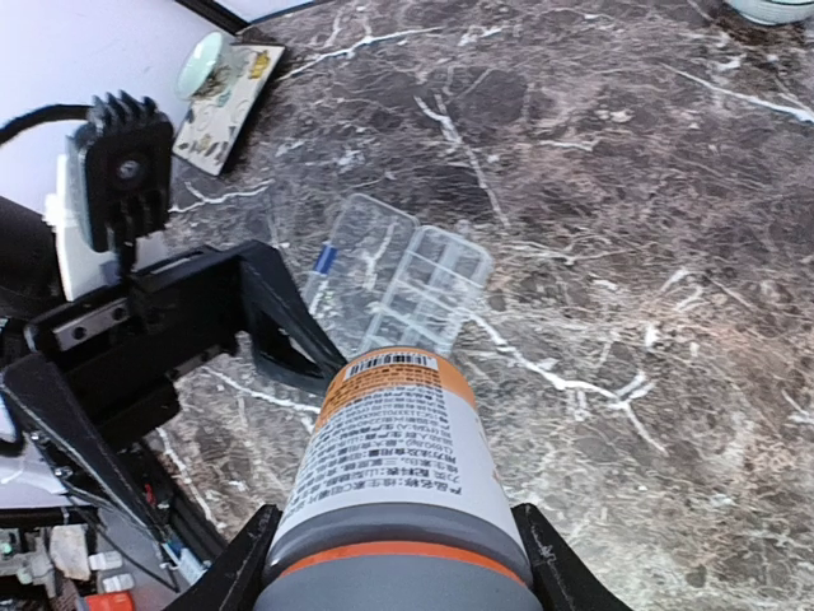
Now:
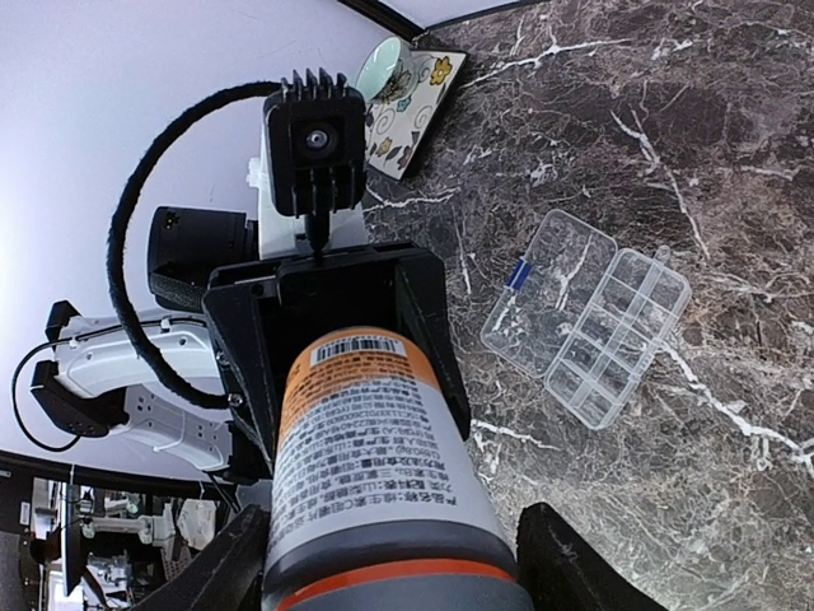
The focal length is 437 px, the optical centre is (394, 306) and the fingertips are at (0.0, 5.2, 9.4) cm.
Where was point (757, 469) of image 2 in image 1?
[576, 419]
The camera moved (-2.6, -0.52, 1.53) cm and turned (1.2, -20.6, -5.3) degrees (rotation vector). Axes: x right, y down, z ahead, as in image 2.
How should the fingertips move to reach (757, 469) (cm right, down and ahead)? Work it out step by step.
Match in image 1: (576, 419)
Lens distortion: too large to triangulate
Depth ≈ 19.4 cm
Right of the camera ≈ 22.7 cm
Down from the camera ≈ 10.2 cm
Offset = (right, down, depth) − fingertips = (22.7, 10.2, 19.4) − (0.0, 5.2, 9.4) = (22.7, 5.0, 10.0) cm
Between the fingers? no
